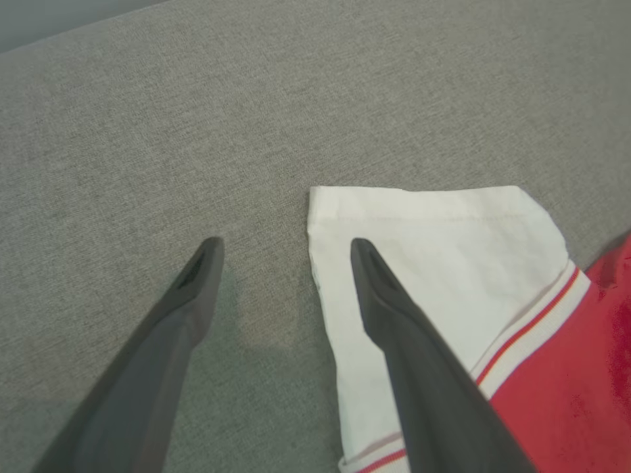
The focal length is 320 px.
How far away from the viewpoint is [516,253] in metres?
0.189

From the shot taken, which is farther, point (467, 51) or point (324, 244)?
point (467, 51)

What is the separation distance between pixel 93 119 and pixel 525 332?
0.826 ft

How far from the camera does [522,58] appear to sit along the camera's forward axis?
23.7 cm

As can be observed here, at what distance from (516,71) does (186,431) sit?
0.294 metres

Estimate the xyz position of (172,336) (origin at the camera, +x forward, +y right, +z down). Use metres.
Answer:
(0.070, -0.033, 0.023)

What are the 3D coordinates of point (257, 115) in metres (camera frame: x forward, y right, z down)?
(0.171, -0.032, -0.067)

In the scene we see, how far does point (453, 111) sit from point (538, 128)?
6.3 cm

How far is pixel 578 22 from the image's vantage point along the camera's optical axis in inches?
10.62

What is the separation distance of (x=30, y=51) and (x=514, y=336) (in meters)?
0.304

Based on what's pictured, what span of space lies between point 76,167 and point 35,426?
0.115 m

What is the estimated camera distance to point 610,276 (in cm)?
20.3

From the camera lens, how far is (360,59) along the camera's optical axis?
19.9 centimetres

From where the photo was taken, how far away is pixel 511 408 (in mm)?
171

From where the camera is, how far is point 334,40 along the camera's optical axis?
0.199 meters

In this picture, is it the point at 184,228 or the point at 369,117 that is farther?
the point at 369,117

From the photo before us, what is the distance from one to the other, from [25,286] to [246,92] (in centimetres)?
14.4

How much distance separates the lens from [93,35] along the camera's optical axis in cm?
16.2

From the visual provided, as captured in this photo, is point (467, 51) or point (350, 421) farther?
point (467, 51)

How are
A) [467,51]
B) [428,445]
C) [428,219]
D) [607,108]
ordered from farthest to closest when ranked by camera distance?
[607,108] > [467,51] > [428,219] > [428,445]

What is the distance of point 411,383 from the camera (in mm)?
67

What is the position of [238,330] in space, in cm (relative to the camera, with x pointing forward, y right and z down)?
(14.5, -3.5, 4.3)

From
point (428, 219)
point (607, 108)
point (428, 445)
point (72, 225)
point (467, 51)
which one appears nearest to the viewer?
point (428, 445)
